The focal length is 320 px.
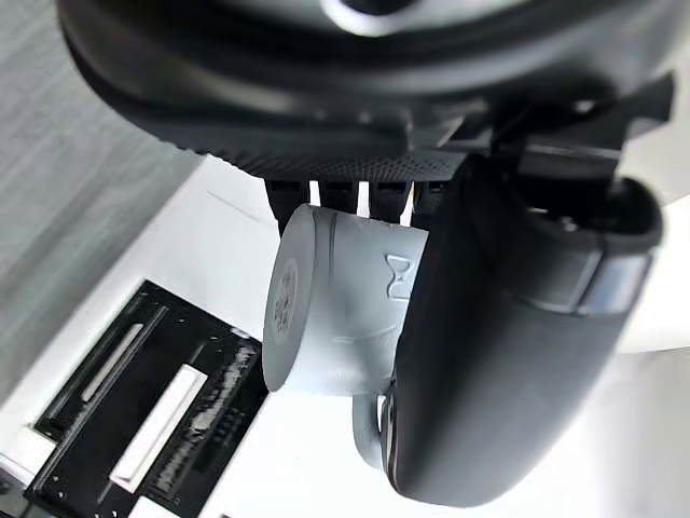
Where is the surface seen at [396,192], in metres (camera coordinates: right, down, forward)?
(0.014, -0.032, 0.124)

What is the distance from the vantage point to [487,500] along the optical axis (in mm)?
69

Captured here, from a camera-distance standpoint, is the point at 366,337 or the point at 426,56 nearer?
the point at 426,56

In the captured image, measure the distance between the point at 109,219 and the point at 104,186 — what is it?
0.420 feet

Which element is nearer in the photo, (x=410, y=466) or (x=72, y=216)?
(x=410, y=466)

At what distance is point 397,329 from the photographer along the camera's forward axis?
3.71 inches

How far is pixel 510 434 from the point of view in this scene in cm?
5.7

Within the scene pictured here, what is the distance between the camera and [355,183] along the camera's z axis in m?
0.126

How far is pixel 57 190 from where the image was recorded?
2.757 feet

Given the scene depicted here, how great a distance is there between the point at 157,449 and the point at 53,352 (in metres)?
0.627

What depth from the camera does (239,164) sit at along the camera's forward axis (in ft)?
0.243

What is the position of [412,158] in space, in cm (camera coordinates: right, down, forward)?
(1.2, -2.6, 7.2)

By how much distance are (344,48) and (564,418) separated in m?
0.066

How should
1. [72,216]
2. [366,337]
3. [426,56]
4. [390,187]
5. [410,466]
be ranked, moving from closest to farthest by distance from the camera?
[426,56]
[410,466]
[366,337]
[390,187]
[72,216]

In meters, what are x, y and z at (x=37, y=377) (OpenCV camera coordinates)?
(-1.051, 0.330, 1.022)

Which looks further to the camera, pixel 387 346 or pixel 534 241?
pixel 387 346

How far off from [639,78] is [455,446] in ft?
0.209

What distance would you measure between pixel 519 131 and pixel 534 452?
0.185ft

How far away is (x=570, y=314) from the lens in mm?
44

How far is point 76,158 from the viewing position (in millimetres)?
843

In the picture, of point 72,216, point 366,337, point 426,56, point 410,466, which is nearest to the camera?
point 426,56

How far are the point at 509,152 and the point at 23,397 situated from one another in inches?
59.73

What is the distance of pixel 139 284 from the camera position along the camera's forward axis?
44.81 inches
